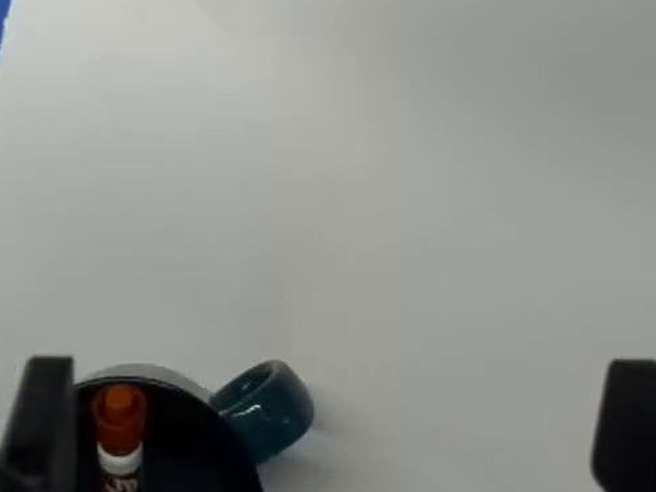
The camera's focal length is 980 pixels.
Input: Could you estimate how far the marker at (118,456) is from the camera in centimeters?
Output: It's about 34.8 cm away.
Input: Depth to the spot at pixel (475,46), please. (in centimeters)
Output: Approximately 46.4 cm.
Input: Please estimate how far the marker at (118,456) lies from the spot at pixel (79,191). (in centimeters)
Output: Close to 14.1 cm.
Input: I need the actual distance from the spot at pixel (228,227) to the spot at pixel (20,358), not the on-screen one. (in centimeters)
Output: Looks like 11.3 cm.
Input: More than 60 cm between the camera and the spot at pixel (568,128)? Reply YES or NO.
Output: NO
